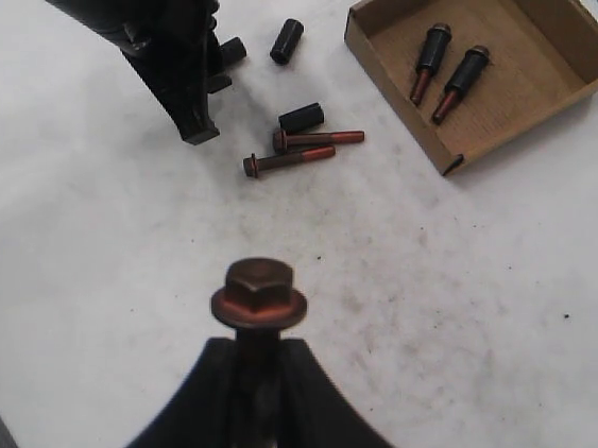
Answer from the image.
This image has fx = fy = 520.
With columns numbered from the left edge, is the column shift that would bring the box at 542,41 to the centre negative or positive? negative
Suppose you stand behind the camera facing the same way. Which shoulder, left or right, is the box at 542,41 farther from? left
